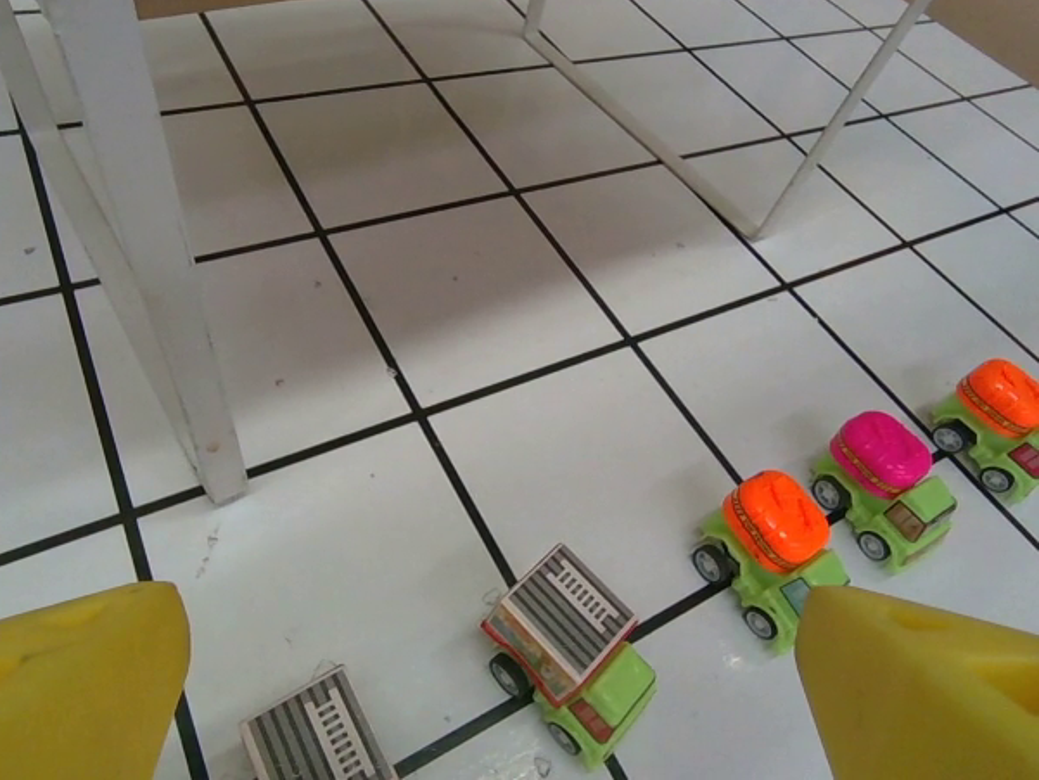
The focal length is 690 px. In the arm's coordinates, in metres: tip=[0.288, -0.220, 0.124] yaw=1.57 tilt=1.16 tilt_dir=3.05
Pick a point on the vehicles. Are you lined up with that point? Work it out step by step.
Vehicles: at (775, 543)
Going straight down, the gripper lands at: (402, 765)
Gap right in the image ≈ 0.105 m
Gap up in the image ≈ 0.058 m
Image right, in the arm's axes = (cos(yaw), sin(yaw)) = (cos(1.57), sin(1.57)) = (0.001, 1.000)
Image up, in the arm's axes = (-sin(yaw), cos(yaw)) = (-1.000, 0.001)
Move = gap right * image right + gap up * image up = 0.105 * (0.001, 1.000) + 0.058 * (-1.000, 0.001) = (-0.058, 0.105) m
Goal = tip + move = (0.288, -0.220) + (-0.058, 0.105) = (0.230, -0.115) m
Length of the move = sqrt((-0.058)^2 + 0.105^2) = 0.120 m
Lined up (within 0.02 m)? 0.120 >= 0.02, so no
